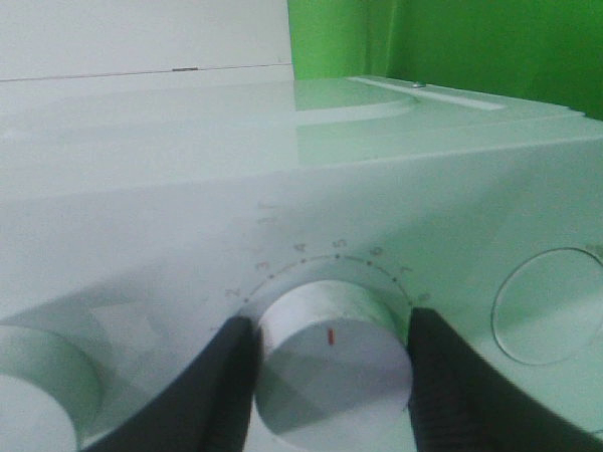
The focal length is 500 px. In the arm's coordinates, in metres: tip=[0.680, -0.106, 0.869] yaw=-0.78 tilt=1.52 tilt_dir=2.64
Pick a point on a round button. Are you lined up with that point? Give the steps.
Round button: at (551, 307)
Spot straight below the gripper: (322, 352)
Offset right in the picture ~ -0.008 m (as if seen from straight overhead; perspective puts the point's pixel right of the landing spot)
Offset up in the picture ~ 0.003 m
Picture right, in the arm's axes = (cos(yaw), sin(yaw)) = (cos(-0.78), sin(-0.78)) = (0.711, -0.703)
Picture up, in the arm's axes = (-sin(yaw), cos(yaw)) = (0.703, 0.711)
Move = offset right * picture right + offset up * picture up = -0.008 * (0.711, -0.703) + 0.003 * (0.703, 0.711) = (-0.004, 0.008) m
Target = tip + move = (0.680, -0.106) + (-0.004, 0.008) = (0.676, -0.098) m
Distance to move = sqrt((-0.004)**2 + 0.008**2) = 0.009 m
Lined up (within 0.02 m)? 0.009 < 0.02, so yes
